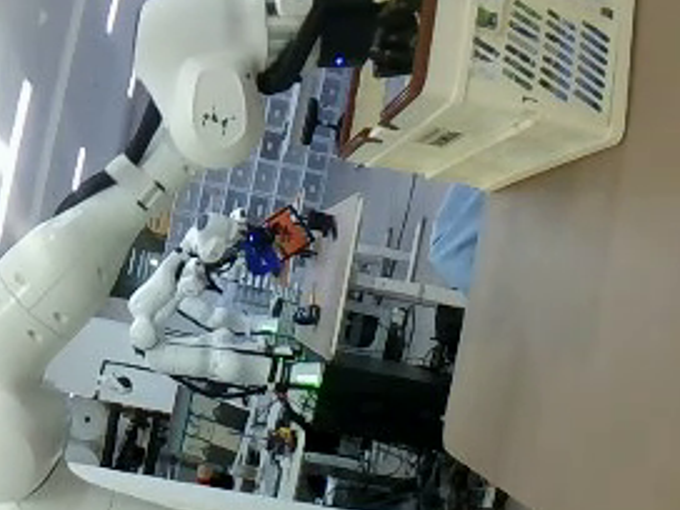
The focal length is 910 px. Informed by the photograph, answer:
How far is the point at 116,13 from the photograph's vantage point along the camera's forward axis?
5.953m

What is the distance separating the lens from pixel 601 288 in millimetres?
784

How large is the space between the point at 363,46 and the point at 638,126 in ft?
0.910

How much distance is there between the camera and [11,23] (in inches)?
167.29

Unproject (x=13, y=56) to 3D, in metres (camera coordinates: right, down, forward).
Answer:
(-1.639, -1.049, 4.367)

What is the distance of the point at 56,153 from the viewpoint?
5356mm

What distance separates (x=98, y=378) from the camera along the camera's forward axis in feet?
14.285

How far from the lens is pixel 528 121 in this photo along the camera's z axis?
31.98 inches

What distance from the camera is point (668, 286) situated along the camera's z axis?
2.169ft

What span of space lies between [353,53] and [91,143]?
5460mm

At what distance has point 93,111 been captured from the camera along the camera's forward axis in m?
5.908

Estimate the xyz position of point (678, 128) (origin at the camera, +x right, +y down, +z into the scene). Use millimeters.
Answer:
(270, -105, 690)

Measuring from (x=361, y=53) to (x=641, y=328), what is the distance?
0.385 metres

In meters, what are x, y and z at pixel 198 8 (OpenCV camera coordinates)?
(-0.129, -0.234, 0.828)

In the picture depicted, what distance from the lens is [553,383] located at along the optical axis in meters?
0.841
